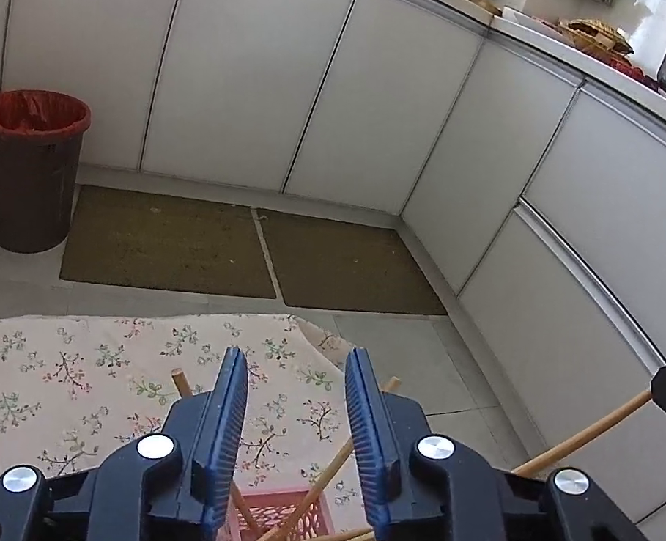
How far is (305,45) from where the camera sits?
3.290ft

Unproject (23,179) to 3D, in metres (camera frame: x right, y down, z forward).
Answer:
(-0.601, -0.173, 0.718)

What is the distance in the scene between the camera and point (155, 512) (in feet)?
0.222

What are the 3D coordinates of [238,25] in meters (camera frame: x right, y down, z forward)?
(-0.212, -0.567, 0.920)

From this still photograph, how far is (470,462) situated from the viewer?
0.079 meters

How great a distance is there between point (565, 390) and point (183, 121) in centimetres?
108.3

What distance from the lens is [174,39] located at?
2.940 feet

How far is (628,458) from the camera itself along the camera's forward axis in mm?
663

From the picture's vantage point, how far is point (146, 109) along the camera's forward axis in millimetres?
989

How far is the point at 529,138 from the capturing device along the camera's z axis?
977 millimetres

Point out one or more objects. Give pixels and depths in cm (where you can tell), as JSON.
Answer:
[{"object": "tablecloth", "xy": [22, 396], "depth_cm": 36.6}, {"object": "brown bin", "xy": [29, 173], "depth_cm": 71.7}, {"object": "small pink basket", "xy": [293, 536]}]

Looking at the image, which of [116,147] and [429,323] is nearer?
[116,147]

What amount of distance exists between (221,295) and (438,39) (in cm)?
86.4

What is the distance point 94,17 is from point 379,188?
0.941 m

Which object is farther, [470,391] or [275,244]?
[275,244]

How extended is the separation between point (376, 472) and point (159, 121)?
3.661ft

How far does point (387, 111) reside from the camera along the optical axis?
3.909 feet

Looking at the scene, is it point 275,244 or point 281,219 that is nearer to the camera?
point 275,244
